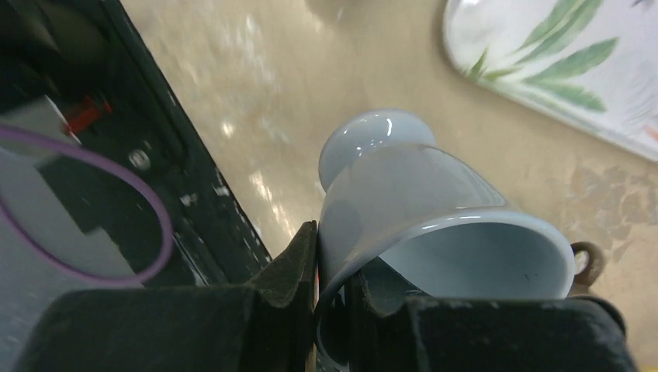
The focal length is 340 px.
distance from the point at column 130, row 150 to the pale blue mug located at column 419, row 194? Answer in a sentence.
The segment joining the point at column 130, row 150 and the pale blue mug located at column 419, row 194 has a length of 25.1 centimetres.
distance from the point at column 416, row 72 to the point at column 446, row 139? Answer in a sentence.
The segment joining the point at column 416, row 72 and the point at column 446, row 139 has a length of 5.9 centimetres.
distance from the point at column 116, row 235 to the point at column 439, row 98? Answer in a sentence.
The segment joining the point at column 116, row 235 and the point at column 439, row 98 has a length of 29.0 centimetres.
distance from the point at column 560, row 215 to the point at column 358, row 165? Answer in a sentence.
The segment joining the point at column 560, row 215 and the point at column 358, row 165 has a length of 24.5 centimetres.
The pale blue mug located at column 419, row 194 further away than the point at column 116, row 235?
Nope
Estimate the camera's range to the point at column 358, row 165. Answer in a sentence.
Along the camera's viewing axis, the point at column 358, row 165 is 12.8 centimetres out.
